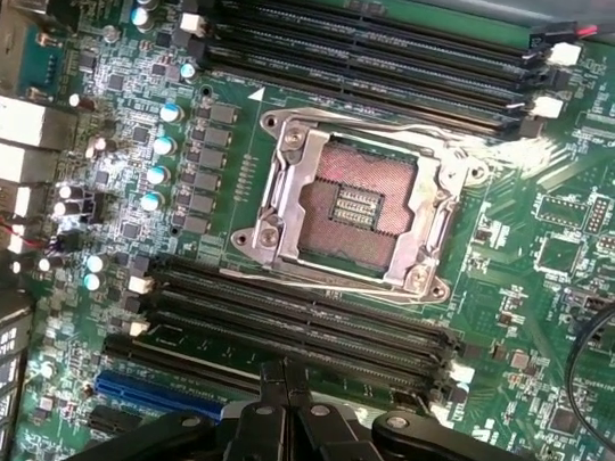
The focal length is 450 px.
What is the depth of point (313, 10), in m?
0.192
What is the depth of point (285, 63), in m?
0.196
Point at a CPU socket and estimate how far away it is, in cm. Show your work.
Location: (362, 195)
Edges: (344, 290), (375, 123)
Size in the image = √((375 − 344)² + (290 − 123)²) = 170 px
Real size ≈ 7.5 cm
Depth = focal length × real size ÷ size in the image = 450 × 7.5 ÷ 170 = 19.9 cm
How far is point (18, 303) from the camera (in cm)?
22.1
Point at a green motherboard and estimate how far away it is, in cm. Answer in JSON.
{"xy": [527, 261], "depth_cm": 19.6}
